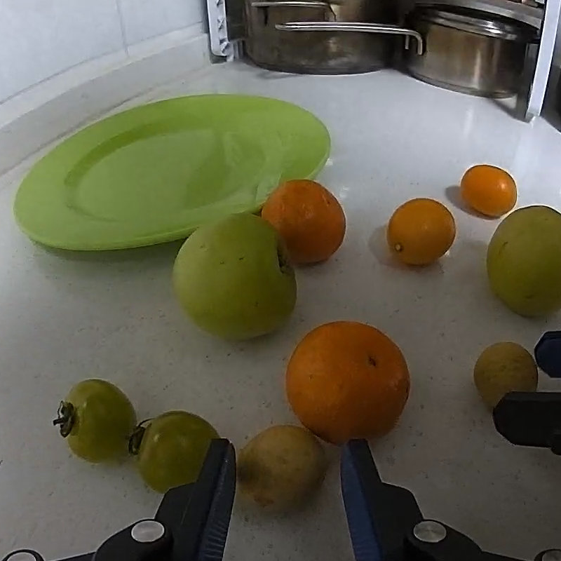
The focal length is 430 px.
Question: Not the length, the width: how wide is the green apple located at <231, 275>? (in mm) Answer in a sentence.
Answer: The width across the green apple located at <231, 275> works out to 44 mm.

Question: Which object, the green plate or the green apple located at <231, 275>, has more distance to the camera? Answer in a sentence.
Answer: From the camera's viewpoint, the farther of the green plate and the green apple located at <231, 275> is the green plate.

